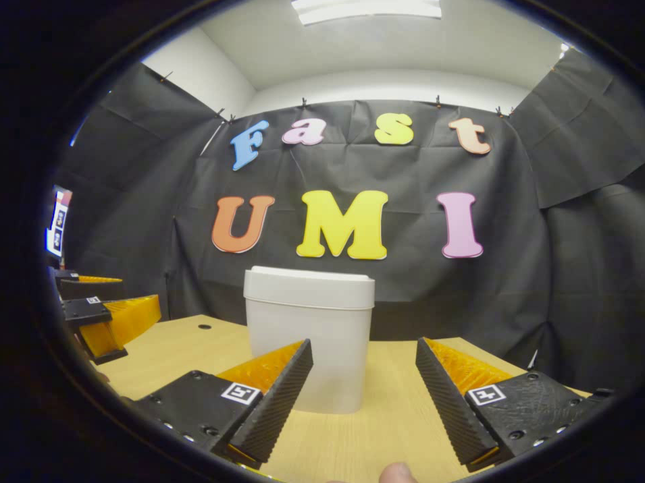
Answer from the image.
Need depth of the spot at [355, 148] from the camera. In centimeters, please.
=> 53.2
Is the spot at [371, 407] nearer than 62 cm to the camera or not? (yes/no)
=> Yes
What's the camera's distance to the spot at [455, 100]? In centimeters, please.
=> 39.9
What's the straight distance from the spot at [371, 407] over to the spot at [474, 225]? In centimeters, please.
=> 50.1
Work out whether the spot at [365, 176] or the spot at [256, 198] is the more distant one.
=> spot at [256, 198]
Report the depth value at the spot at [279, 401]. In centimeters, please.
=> 6.5
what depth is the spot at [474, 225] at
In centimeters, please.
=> 42.3
